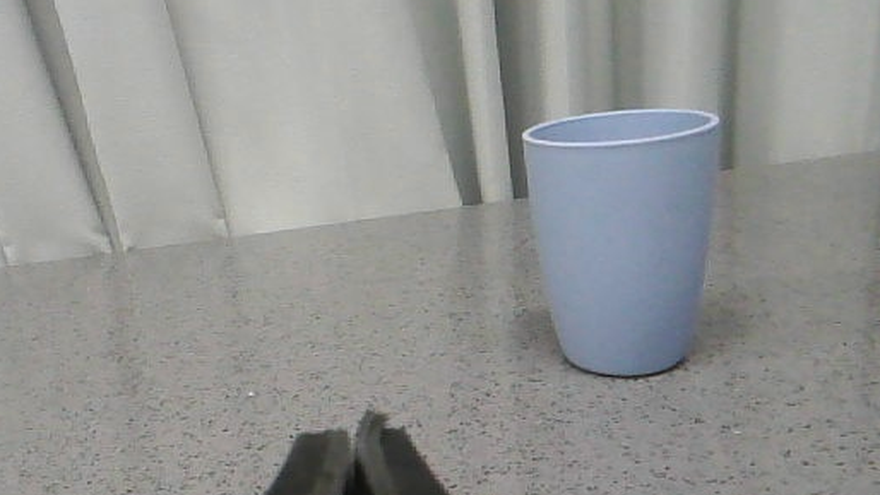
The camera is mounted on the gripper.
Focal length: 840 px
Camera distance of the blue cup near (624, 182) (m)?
approximately 0.324 metres

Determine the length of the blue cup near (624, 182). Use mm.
approximately 121 millimetres

